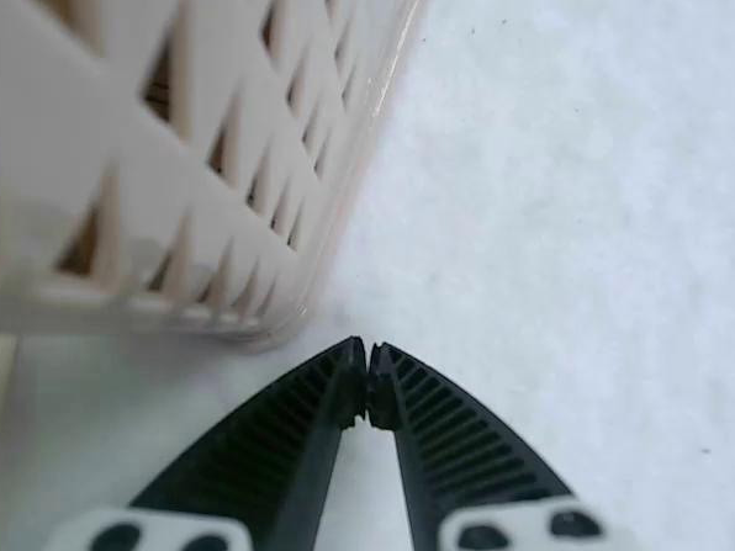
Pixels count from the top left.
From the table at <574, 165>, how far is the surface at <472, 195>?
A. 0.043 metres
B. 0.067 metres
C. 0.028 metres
C. 0.028 metres
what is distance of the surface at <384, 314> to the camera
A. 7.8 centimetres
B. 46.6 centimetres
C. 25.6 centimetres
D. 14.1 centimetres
D. 14.1 centimetres
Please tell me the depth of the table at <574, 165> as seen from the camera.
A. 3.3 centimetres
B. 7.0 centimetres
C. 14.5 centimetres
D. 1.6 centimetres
C. 14.5 centimetres
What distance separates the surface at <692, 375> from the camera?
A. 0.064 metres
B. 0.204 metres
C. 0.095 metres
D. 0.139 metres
D. 0.139 metres
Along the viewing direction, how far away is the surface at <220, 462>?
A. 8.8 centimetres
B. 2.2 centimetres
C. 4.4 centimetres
A. 8.8 centimetres
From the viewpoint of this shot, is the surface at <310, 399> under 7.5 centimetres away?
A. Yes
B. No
B. No
